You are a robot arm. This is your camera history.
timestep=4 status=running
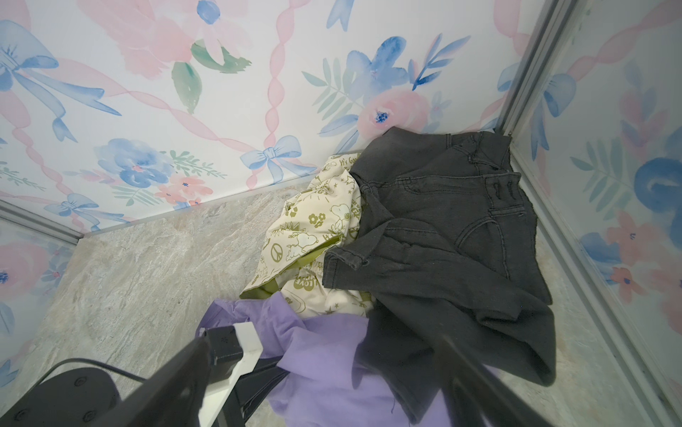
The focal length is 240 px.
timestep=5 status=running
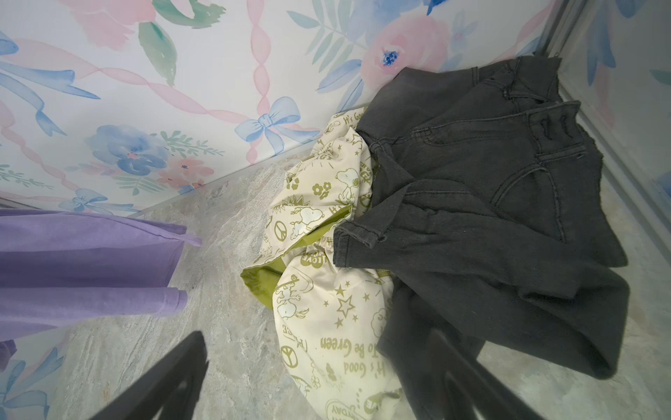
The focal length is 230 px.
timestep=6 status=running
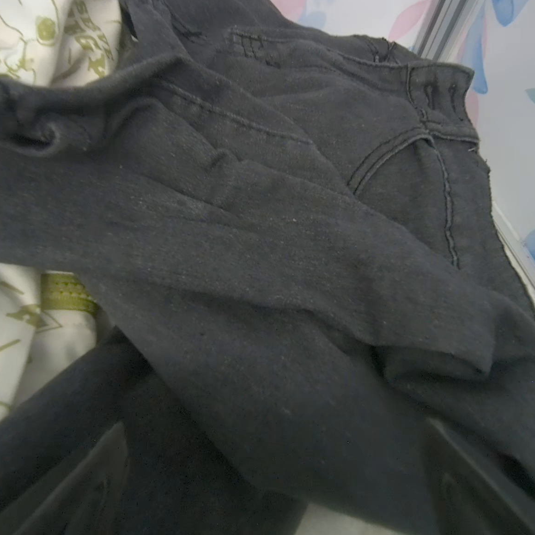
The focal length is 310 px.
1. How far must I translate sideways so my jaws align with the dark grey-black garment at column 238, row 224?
1.5 centimeters left
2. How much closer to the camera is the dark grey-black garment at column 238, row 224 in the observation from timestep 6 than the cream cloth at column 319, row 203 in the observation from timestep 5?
20.1 centimeters
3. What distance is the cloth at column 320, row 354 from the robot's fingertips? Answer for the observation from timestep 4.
roughly 20.4 centimeters
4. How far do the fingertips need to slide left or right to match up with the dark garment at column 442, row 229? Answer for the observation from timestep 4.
18.9 centimeters right
